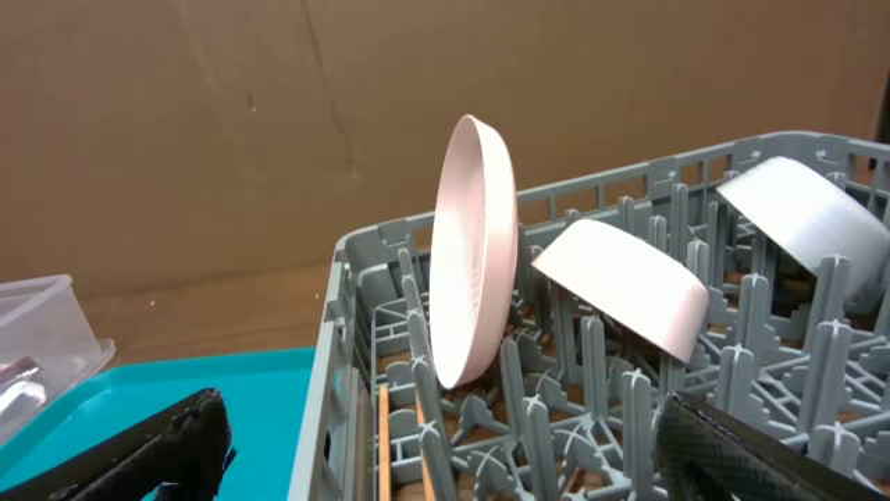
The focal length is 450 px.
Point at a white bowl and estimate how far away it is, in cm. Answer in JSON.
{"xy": [470, 242], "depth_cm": 36.9}
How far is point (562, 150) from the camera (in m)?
0.574
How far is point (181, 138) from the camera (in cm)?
58.2
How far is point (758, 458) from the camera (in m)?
0.066
